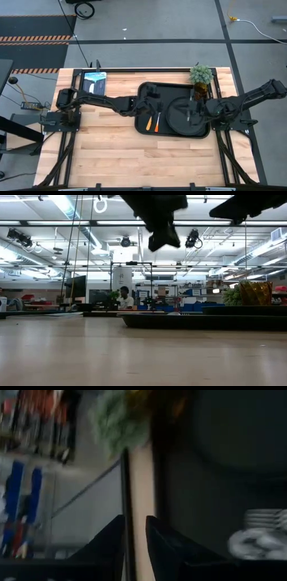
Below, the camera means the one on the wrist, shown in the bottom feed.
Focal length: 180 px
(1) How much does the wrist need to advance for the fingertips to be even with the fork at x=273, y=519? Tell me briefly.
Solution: Along the gripper's pointing direction, the fork at x=273, y=519 lies ahead of the fingertips by 10.1cm.
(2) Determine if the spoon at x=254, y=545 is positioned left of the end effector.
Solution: No
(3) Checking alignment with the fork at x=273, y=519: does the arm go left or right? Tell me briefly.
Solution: To line up with the fork at x=273, y=519, the gripper must shift right.
